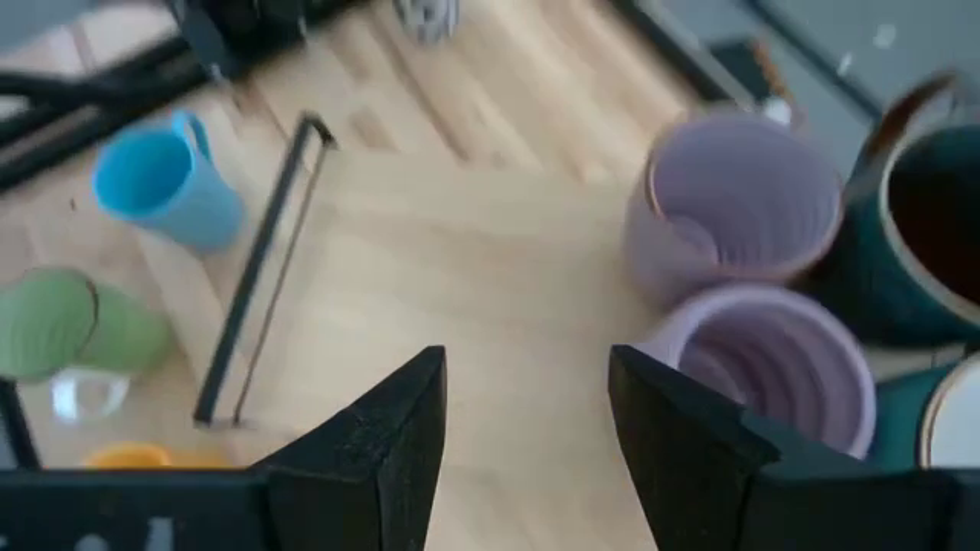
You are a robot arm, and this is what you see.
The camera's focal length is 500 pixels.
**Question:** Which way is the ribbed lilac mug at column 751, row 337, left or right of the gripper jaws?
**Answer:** Right

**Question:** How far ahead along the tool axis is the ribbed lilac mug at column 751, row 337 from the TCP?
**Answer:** 10.9 centimetres

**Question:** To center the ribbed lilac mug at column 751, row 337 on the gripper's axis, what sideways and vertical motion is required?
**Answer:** 11.2 centimetres to the right, 5.0 centimetres down

